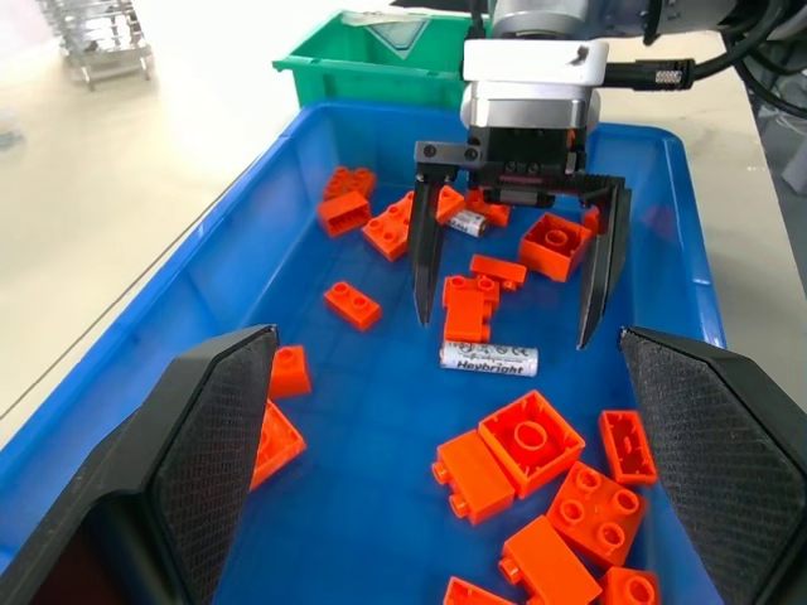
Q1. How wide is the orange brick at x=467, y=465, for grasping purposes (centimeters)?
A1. 2.0 centimeters.

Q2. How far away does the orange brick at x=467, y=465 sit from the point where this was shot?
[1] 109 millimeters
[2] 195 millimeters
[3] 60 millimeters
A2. [2]

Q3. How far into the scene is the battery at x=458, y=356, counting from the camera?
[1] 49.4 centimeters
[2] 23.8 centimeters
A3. [2]

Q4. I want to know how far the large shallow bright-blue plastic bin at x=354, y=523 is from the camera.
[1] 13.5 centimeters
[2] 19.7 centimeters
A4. [2]

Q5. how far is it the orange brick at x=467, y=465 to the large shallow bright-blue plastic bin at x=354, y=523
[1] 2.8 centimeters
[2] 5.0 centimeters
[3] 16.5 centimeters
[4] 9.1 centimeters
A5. [2]

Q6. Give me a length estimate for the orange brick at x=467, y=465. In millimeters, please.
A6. 31 millimeters.

